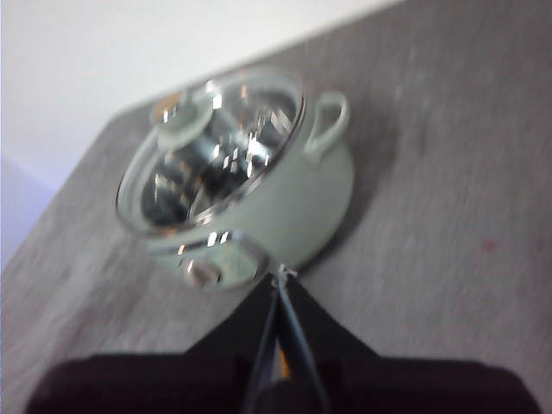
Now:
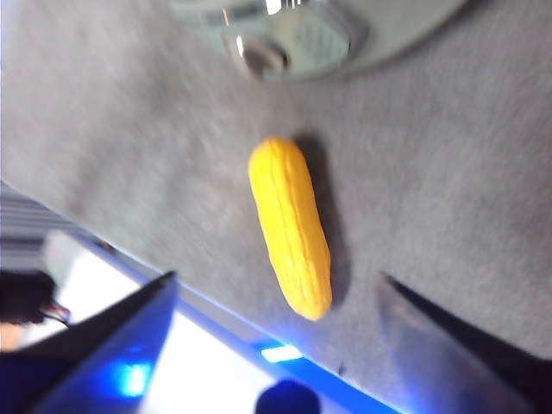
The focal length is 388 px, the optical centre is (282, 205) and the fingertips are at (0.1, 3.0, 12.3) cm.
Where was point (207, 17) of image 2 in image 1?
[170, 250]
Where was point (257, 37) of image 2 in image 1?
[201, 260]
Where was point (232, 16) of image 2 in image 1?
[186, 248]
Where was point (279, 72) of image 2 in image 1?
[214, 284]
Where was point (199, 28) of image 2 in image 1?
[164, 255]
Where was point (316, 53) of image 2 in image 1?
[237, 271]
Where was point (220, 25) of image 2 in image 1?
[178, 254]
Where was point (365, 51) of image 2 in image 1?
[268, 270]
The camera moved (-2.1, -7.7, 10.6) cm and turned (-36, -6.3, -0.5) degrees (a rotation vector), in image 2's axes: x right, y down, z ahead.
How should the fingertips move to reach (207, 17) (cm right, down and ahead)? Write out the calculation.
Match in image 1: (170, 250)
Lens distortion: small, but the parallax is too slight for a reliable depth
Depth by eye ~ 21.7 cm
Right of the camera = (x - centre x) * depth / focal length = (207 - 282) * 21.7 / 388 = -4.2 cm
Down from the camera = (y - centre y) * depth / focal length = (17 - 205) * 21.7 / 388 = -10.5 cm
From the fingertips = (right, down, depth) - fingertips = (-4.2, -10.5, 21.7) - (0.1, 3.0, 12.3) = (-4.3, -13.5, 9.4) cm
If I closed now, would that point be between the fingertips? no
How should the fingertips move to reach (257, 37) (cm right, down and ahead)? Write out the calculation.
Match in image 1: (201, 260)
Lens distortion: small
Without the rotation = (201, 260) rotated by (36, 6.3, 0.5) degrees = (240, 0)
Disparity in y = 0 - 37 = -37 px
Pixels from centre = 0 - 205 = -205 px
Depth = (focal length * move down - pixels from centre * move ahead) / disparity = (388 * (-7.7) - (-205) * 10.6) / (-37) = (-2987.6 - (-2173)) / (-37) = -814.6 / (-37) = 22.0 cm
Right of the camera = (x - centre x) * depth / focal length = (257 - 282) * 22.0 / 388 = -1.4 cm
Down from the camera = (y - centre y) * depth / focal length = (37 - 205) * 22.0 / 388 = -9.5 cm
From the fingertips = (right, down, depth) - fingertips = (-1.4, -9.5, 22.0) - (0.1, 3.0, 12.3) = (-1.5, -12.5, 9.7) cm
If I closed now, would that point be between the fingertips? no
